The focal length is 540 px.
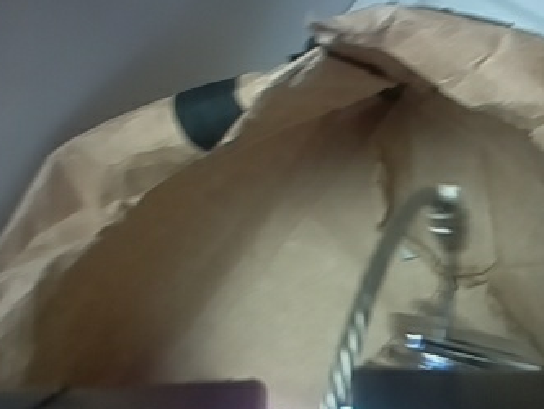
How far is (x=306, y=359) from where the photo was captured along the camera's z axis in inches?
8.72

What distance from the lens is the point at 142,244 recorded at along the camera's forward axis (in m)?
0.217

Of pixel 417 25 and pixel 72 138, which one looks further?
pixel 72 138

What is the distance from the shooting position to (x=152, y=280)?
227 millimetres

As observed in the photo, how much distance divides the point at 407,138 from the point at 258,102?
11.5 centimetres

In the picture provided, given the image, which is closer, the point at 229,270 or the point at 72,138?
the point at 72,138

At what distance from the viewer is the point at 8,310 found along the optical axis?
0.150 metres

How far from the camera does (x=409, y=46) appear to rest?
0.120 m

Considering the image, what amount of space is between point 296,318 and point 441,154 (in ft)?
0.299

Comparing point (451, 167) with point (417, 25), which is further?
point (451, 167)

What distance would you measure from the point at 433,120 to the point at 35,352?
172mm

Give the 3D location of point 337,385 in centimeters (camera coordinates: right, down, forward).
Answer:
(2.6, 7.3, 21.5)

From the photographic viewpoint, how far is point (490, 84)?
11.7 cm

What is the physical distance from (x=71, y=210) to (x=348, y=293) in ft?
0.380

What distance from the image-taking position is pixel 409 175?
8.76 inches

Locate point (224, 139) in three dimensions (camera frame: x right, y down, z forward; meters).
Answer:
(-0.012, -0.016, 0.135)

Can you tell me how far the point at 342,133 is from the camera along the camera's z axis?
237 mm

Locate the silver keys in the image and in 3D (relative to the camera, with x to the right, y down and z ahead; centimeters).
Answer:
(450, 347), at (7.0, 5.6, 20.8)
